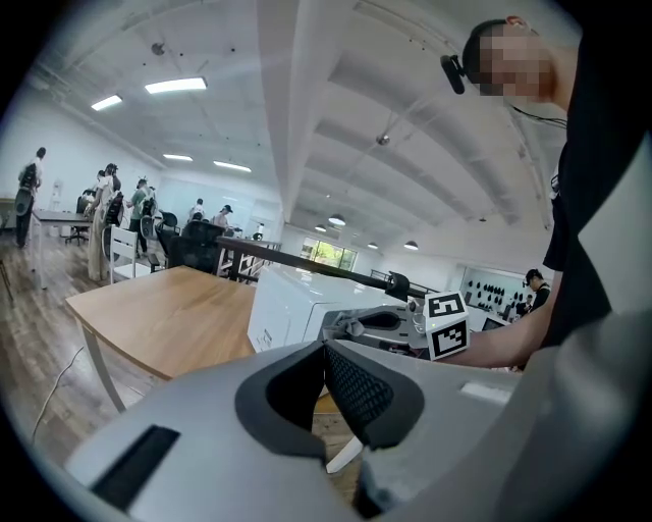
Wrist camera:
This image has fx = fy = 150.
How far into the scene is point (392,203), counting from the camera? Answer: 188.3 in
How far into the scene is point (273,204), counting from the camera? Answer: 200.7 in
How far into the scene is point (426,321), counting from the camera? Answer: 7.4 in
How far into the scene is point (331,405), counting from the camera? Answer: 11.8 in
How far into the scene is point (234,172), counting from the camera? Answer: 174.7 in
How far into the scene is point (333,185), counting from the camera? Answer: 187.5 in
